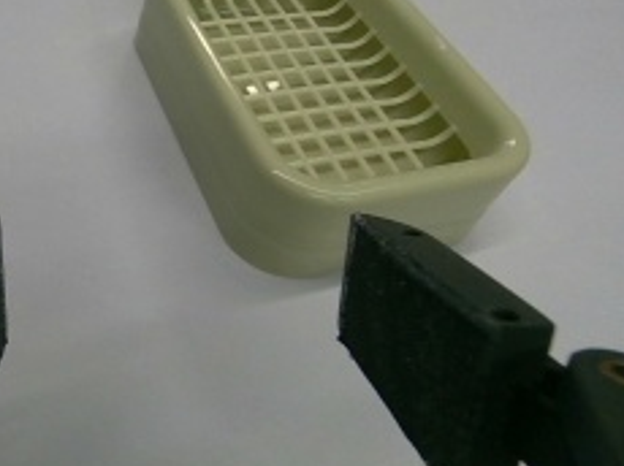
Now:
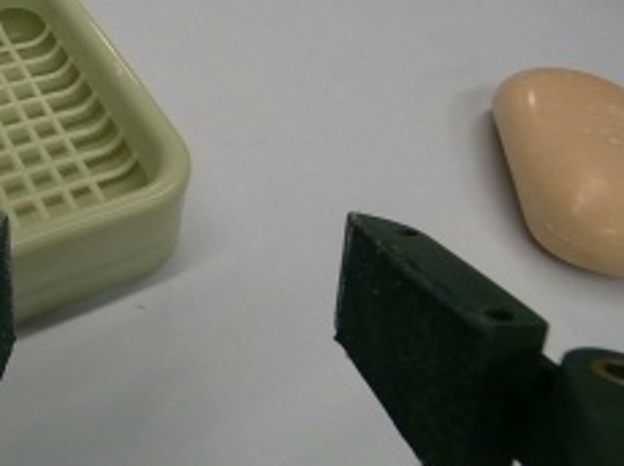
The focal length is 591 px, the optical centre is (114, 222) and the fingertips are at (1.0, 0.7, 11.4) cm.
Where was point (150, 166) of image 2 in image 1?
[473, 140]
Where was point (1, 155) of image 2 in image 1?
[316, 112]
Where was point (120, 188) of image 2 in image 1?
[432, 157]
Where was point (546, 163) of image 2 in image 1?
out of view
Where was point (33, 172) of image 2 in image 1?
[350, 130]
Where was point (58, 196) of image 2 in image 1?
[376, 156]
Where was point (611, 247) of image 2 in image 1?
out of view
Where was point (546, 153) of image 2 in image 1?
out of view
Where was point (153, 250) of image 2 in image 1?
[460, 224]
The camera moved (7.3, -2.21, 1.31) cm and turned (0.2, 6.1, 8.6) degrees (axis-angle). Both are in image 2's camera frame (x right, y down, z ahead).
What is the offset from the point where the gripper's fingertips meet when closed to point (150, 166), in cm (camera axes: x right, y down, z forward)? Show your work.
In image 1: (473, 140)
Lens distortion: small
Without the rotation = (473, 140) rotated by (-0.2, -6.1, -8.6) degrees = (377, 101)
Disparity in x = 377 - 150 = 227 px
Pixels from centre = 377 - 114 = 263 px
Depth = (focal length * move right - pixels from centre * move ahead) / disparity = (591 * 7.3 - 263 * 1.31) / 227 = (4314.3 - 344.53) / 227 = 3969.77 / 227 = 17.5 cm
Right of the camera = (x - centre x) * depth / focal length = (150 - 114) * 17.5 / 591 = 1.1 cm
Down from the camera = (y - centre y) * depth / focal length = (166 - 222) * 17.5 / 591 = -1.7 cm
Offset = (right, down, depth) - fingertips = (1.1, -1.7, 17.5) - (1.0, 0.7, 11.4) = (0.1, -2.4, 6.1) cm
Would the fingertips close on that exact spot? no
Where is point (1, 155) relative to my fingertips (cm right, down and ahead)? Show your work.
In image 1: (316, 112)
Lens distortion: small
Without the rotation = (316, 112) rotated by (-0.2, -6.1, -8.6) degrees = (230, 94)
Disparity in x = 230 - 1 = 229 px
Pixels from centre = 230 - 114 = 116 px
Depth = (focal length * move right - pixels from centre * move ahead) / disparity = (591 * 7.3 - 116 * 1.31) / 229 = (4314.3 - 151.96) / 229 = 4162.34 / 229 = 18.2 cm
Right of the camera = (x - centre x) * depth / focal length = (1 - 114) * 18.2 / 591 = -3.5 cm
Down from the camera = (y - centre y) * depth / focal length = (155 - 222) * 18.2 / 591 = -2.1 cm
Offset = (right, down, depth) - fingertips = (-3.5, -2.1, 18.2) - (1.0, 0.7, 11.4) = (-4.5, -2.8, 6.8) cm
Would the fingertips close on that exact spot? no
